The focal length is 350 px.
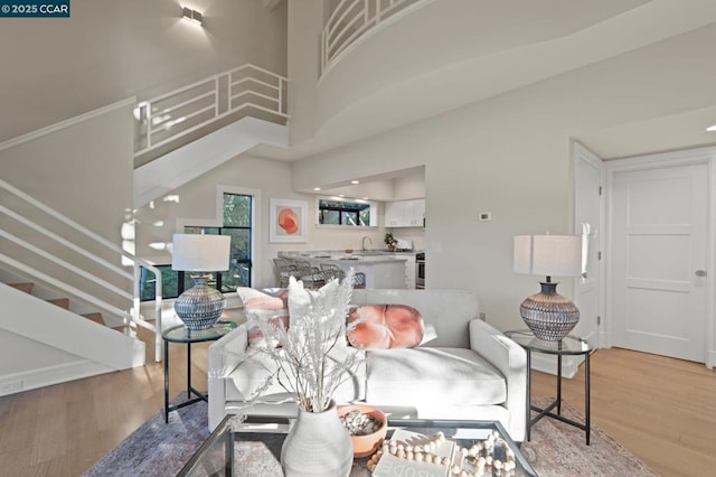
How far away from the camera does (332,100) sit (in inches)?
161

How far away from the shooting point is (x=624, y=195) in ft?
13.1

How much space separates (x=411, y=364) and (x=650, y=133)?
291 centimetres

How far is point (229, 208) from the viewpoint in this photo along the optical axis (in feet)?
19.5

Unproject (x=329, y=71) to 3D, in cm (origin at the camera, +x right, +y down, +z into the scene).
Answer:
(-33, -196, 412)

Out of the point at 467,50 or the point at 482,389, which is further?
the point at 467,50

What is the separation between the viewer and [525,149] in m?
3.42

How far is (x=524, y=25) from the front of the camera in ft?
8.36

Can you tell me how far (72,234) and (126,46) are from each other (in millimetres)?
2708

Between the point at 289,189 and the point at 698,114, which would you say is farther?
the point at 289,189

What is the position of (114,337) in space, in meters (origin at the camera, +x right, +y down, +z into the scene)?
(-2.23, 0.91, 3.23)

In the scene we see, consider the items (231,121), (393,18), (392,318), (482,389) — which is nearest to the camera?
(482,389)

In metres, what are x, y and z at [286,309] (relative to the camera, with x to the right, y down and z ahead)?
(-0.51, 0.51, 2.52)

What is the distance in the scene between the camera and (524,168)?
3439 millimetres

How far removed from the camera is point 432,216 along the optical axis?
167 inches

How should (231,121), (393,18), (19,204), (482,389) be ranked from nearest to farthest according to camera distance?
(482,389), (393,18), (19,204), (231,121)

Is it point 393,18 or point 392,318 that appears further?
point 393,18

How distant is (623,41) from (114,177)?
4956mm

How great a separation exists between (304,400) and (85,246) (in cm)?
410

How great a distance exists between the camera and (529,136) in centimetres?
338

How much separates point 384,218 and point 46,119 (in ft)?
20.3

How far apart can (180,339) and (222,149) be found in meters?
3.33

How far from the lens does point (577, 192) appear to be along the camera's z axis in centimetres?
334
